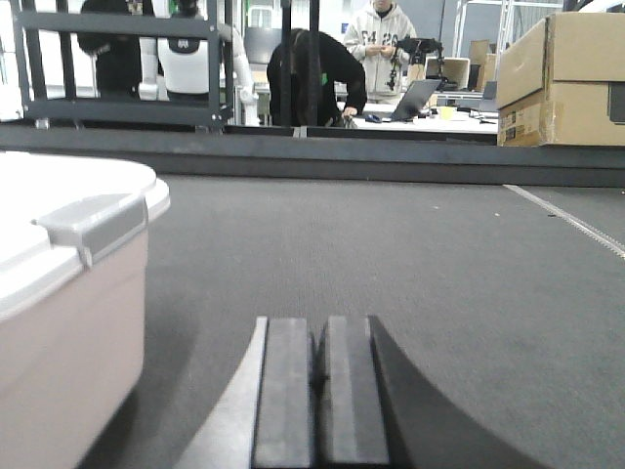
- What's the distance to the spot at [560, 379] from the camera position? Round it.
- The spot at [560, 379] sits about 38 centimeters away.
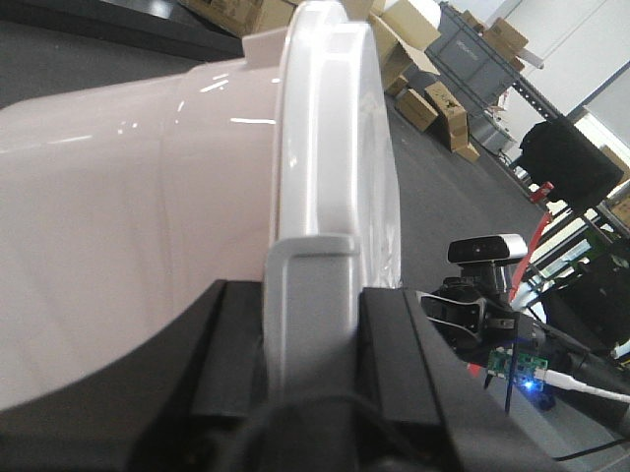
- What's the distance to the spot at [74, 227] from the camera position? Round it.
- The spot at [74, 227] sits about 16 centimeters away.
